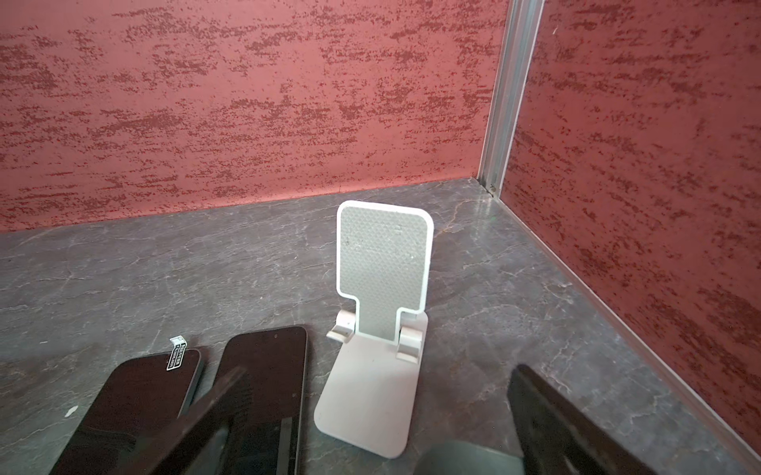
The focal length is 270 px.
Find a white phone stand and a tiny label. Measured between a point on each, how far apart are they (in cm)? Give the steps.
White phone stand: pixel (363, 411), depth ≈ 18.7 cm
Tiny label: pixel (175, 358), depth ≈ 22.2 cm
Gap across the image ≈ 15.8 cm
Depth gap = 22.2 - 18.7 = 3.5 cm
Total distance = sqrt(gap across the image^2 + depth gap^2) = sqrt(15.8^2 + 3.5^2) = 16.2 cm
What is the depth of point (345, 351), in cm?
22.1
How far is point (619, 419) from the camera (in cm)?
18.3
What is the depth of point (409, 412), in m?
0.18
